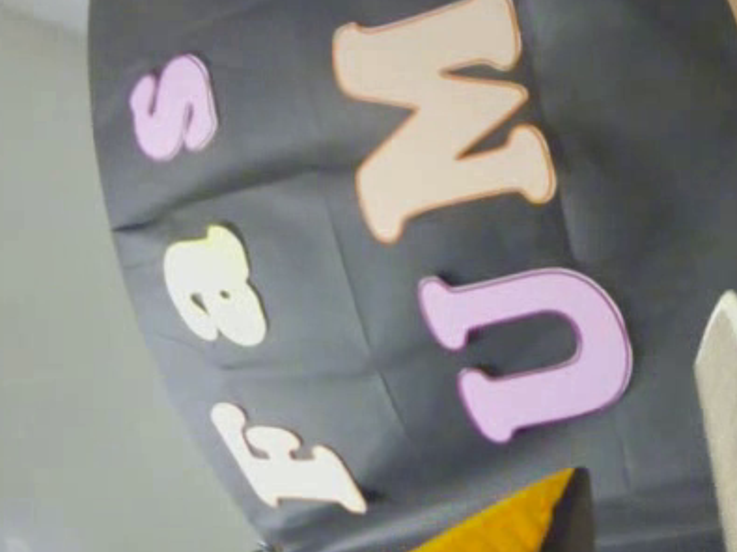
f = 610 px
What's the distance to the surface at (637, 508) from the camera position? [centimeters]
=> Depth: 96.0 cm.
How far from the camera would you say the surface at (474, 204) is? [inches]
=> Depth: 35.8 in.
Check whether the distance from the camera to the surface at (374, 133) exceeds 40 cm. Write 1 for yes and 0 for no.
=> 1
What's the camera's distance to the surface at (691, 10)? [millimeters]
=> Estimated at 678 mm.
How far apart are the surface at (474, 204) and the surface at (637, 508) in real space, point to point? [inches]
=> Somewhere around 26.5 in.
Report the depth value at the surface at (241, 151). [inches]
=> Roughly 43.2 in.
